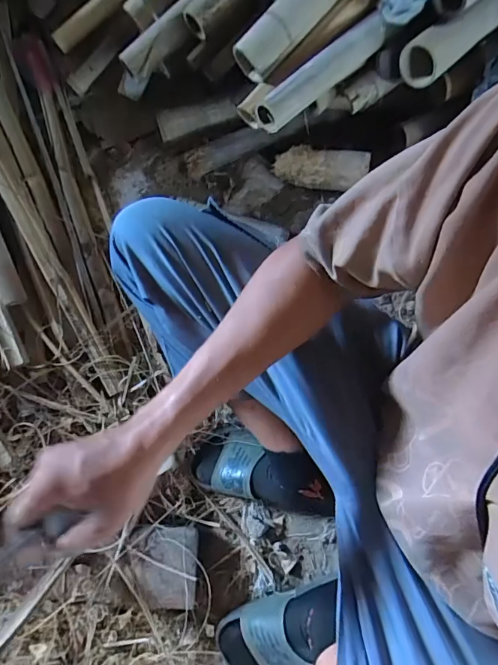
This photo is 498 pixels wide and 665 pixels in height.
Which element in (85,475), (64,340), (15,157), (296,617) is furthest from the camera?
(15,157)

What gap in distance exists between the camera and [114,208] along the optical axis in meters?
0.923

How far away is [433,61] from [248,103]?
0.310 m

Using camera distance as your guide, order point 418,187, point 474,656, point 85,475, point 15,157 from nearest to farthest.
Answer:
point 418,187 → point 85,475 → point 474,656 → point 15,157

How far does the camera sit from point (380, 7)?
2.327ft

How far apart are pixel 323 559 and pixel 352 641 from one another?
0.336 meters

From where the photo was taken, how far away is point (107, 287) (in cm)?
84.4

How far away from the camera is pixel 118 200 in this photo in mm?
928

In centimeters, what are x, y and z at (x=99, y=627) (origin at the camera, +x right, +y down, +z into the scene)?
(-24.6, 48.5, 69.5)

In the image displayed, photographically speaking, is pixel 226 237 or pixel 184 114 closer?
pixel 226 237

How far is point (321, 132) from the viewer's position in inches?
39.64

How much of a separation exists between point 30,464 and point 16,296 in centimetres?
30.4

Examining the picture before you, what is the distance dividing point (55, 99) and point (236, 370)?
3.045ft

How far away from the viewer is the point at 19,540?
0.346m

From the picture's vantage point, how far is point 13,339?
29.08 inches

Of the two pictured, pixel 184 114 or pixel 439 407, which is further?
pixel 184 114

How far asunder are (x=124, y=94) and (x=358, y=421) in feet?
2.959

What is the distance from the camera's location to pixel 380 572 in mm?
424

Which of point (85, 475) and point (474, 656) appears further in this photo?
point (474, 656)

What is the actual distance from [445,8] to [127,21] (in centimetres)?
63.0

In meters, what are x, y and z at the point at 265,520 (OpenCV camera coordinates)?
(0.029, 0.326, 0.734)

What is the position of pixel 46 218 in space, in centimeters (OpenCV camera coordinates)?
(-40.6, -22.9, 85.0)

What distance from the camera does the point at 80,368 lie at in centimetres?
76.3
